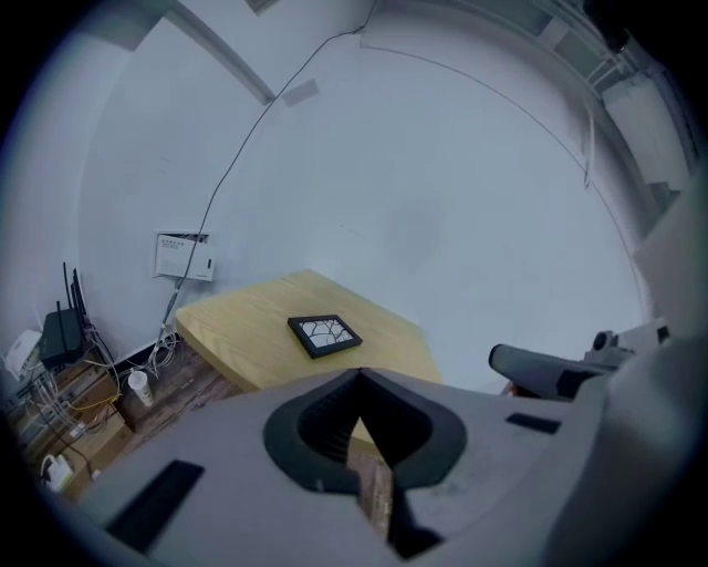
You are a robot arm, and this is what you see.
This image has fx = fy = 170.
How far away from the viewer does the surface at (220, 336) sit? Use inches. Around 8.9 inches
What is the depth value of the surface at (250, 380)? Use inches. Around 7.5 inches
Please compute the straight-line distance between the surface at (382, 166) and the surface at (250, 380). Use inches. Around 32.0 inches
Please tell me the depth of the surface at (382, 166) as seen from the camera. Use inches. Around 24.6 inches
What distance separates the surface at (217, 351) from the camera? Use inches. Around 7.8 inches
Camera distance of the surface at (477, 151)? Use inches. Around 21.1 inches
